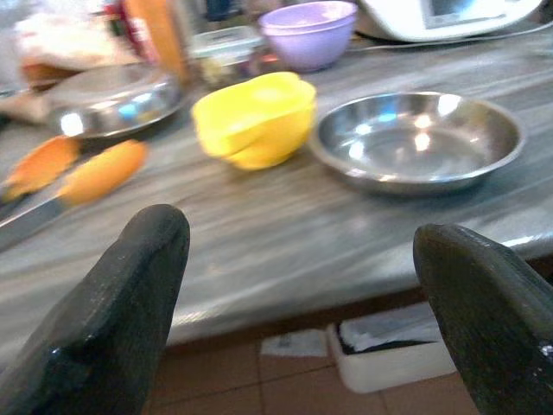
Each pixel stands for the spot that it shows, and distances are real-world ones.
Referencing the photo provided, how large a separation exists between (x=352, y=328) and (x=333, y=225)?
1.643 feet

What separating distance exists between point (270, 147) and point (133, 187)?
0.136 metres

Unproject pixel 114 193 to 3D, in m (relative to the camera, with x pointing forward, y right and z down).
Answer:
(0.324, -0.153, -0.014)

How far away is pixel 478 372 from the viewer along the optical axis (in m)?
0.074

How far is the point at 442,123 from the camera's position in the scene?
0.327 metres

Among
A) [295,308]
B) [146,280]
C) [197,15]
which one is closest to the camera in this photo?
[146,280]

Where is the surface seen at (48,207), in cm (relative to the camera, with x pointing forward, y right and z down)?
(29.4, -19.4, -0.1)

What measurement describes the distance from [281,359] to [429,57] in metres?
0.770

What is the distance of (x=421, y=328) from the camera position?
692 mm

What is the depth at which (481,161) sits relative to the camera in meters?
0.282

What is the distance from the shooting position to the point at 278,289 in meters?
0.218

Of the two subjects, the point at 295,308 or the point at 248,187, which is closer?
the point at 295,308

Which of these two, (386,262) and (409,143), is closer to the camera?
(386,262)

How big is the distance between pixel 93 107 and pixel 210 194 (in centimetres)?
20.0

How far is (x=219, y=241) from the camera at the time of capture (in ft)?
0.841

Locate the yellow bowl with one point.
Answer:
(254, 116)

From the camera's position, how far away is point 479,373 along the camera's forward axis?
0.073m

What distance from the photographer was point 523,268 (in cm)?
7.1
